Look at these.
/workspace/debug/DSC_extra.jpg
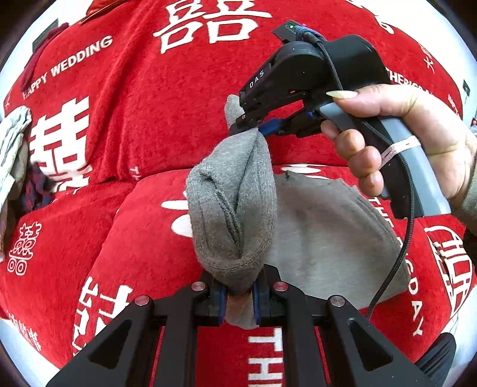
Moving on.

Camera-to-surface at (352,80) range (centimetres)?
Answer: around 8.4 cm
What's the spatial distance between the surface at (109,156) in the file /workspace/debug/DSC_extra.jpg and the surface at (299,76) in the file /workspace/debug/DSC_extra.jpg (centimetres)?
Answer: around 46.8 cm
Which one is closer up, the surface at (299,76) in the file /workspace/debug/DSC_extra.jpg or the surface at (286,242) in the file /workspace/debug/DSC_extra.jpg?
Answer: the surface at (299,76) in the file /workspace/debug/DSC_extra.jpg
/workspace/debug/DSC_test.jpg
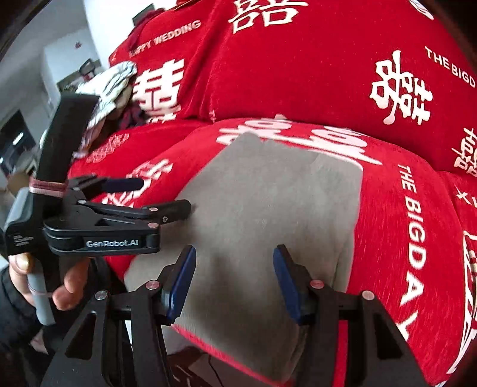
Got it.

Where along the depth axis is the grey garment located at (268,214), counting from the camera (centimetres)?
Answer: around 17.0 cm
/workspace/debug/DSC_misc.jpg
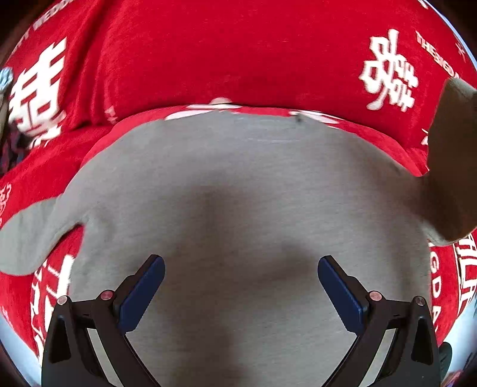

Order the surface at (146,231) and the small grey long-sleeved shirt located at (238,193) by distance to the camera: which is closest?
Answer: the surface at (146,231)
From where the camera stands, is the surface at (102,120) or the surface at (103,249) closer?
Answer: the surface at (103,249)
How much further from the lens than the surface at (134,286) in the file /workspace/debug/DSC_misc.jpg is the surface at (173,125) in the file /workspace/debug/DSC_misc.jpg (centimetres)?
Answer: around 17.1 cm
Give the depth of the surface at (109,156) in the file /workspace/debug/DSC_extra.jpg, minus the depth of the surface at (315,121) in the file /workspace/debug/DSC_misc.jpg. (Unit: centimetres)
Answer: 10.9 cm
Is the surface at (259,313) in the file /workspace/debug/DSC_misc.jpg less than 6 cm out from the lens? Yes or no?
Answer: no
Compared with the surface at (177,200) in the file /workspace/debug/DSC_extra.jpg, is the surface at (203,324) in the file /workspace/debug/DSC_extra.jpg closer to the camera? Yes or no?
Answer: yes
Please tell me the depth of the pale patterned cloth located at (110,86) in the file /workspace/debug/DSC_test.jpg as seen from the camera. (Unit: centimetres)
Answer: around 58.1 cm
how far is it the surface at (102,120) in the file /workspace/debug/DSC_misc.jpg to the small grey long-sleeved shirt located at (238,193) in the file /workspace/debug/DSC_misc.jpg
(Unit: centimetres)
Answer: around 38.6 cm
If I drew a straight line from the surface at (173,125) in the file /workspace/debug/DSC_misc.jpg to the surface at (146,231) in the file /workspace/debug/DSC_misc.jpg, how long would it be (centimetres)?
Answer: around 17.0 cm
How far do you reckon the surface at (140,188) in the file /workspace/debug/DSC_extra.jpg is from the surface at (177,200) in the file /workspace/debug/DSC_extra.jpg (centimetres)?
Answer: around 13.4 cm
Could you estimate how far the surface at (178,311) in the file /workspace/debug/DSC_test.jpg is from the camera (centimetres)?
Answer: around 7.2 cm
